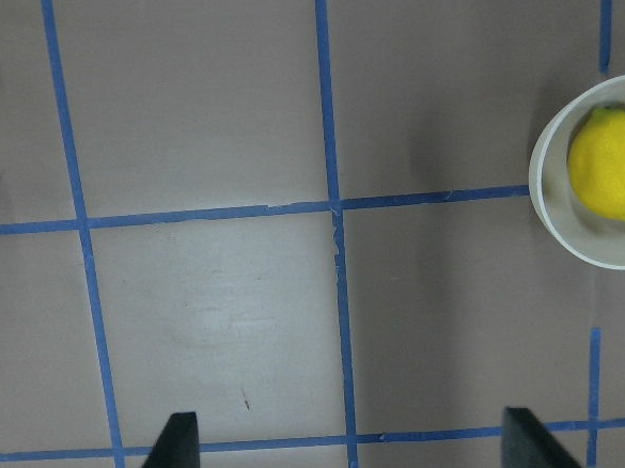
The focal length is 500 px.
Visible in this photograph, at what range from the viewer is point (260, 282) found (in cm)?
47.5

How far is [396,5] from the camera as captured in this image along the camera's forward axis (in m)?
0.43

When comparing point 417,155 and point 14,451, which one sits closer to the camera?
point 417,155

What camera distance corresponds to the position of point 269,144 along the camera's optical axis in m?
0.45

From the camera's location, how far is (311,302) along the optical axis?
477 mm

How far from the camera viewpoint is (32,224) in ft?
1.54

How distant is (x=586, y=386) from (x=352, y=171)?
313 millimetres

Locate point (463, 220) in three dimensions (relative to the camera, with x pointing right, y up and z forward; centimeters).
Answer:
(14.0, 1.2, 46.1)

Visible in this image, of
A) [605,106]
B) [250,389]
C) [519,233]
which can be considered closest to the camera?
[605,106]

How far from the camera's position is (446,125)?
448mm

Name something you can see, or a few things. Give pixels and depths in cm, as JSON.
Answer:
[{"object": "bowl", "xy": [562, 240], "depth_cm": 39.1}]

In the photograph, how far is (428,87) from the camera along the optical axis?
443 mm

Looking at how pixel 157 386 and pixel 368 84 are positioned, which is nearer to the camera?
pixel 368 84

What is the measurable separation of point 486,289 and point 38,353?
1.458 feet

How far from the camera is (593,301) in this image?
0.47 m

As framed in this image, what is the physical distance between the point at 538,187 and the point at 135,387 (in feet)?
1.37

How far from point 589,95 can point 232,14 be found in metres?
0.30

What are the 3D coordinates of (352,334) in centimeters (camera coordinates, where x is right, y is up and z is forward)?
(3.9, -9.9, 48.2)
